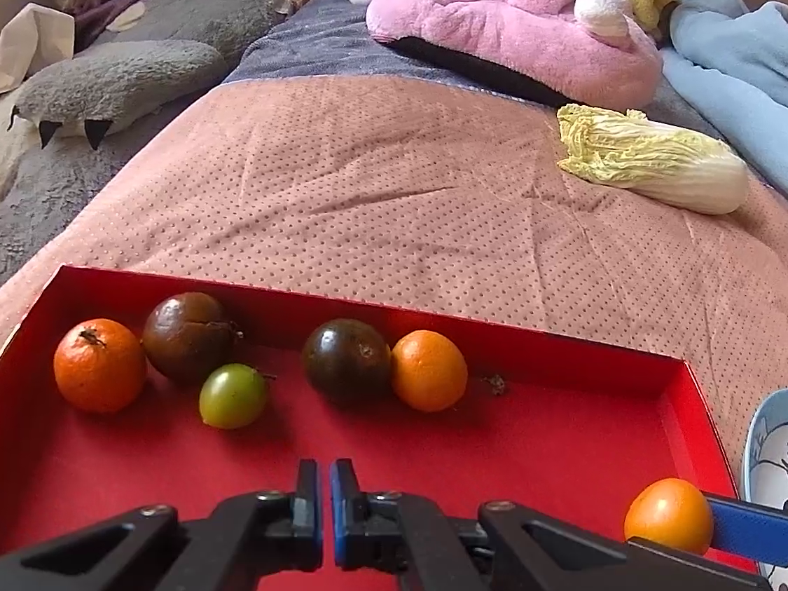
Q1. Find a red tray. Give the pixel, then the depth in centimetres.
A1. (557, 445), 22.7 cm

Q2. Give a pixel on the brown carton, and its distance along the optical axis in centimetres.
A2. This image doesn't seem to have a brown carton in it.

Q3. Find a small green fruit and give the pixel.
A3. (232, 396)

